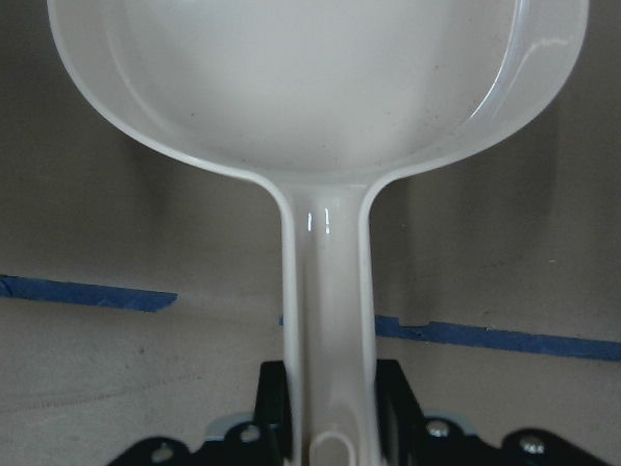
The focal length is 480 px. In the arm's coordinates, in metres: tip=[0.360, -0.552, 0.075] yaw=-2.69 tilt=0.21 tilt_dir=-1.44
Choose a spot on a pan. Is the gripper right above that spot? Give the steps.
Pan: at (323, 59)
Where the gripper would land: (328, 390)
Offset right in the image ~ 0.010 m
Offset up in the image ~ 0.140 m
Image right, in the arm's axes = (cos(yaw), sin(yaw)) = (cos(-2.69), sin(-2.69)) = (-0.900, -0.436)
Image up, in the arm's axes = (-sin(yaw), cos(yaw)) = (0.436, -0.900)
Move = offset right * image right + offset up * image up = 0.010 * (-0.900, -0.436) + 0.140 * (0.436, -0.900) = (0.052, -0.130) m
Goal = tip + move = (0.360, -0.552) + (0.052, -0.130) = (0.412, -0.682) m
Distance to move = sqrt(0.052**2 + (-0.130)**2) = 0.140 m
Lined up (within 0.02 m)? 0.140 >= 0.02, so no
